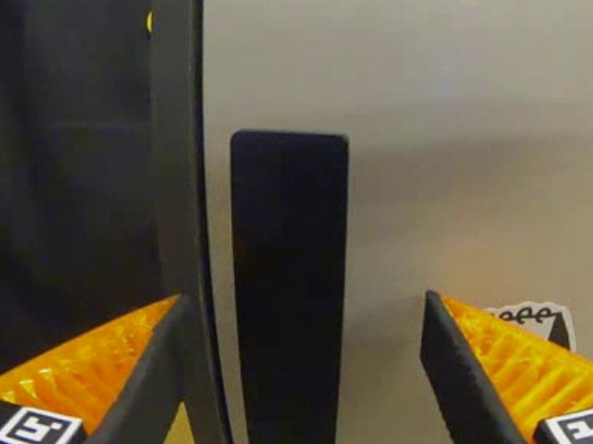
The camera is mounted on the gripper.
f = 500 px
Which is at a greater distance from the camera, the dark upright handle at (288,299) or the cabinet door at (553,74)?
The dark upright handle
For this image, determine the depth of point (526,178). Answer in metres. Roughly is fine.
0.14 meters
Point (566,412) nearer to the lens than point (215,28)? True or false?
True
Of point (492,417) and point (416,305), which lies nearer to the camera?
Point (492,417)
